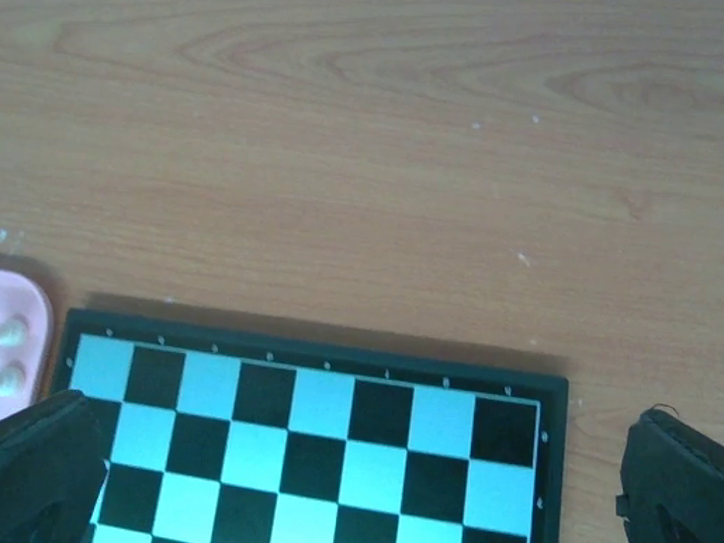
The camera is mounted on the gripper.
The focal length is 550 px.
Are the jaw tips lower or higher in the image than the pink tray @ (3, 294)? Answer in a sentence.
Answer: In the image, the jaw tips appear lower than the pink tray @ (3, 294).
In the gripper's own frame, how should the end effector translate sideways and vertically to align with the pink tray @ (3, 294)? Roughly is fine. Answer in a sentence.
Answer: Move the gripper 22 cm left and 11 cm down.
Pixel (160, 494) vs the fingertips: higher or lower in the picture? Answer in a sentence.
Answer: Pixel (160, 494) is lower in the picture.
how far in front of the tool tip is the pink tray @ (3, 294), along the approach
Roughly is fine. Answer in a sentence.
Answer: I'd say 21 cm.
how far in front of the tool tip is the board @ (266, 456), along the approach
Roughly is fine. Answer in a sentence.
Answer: I'd say 14 cm.
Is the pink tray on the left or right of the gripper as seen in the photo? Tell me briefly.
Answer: Should be left.
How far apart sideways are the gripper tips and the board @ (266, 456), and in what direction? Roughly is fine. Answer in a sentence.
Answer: It's 5 cm left.
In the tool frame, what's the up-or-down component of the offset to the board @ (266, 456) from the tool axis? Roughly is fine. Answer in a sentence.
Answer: You need 16 cm down.
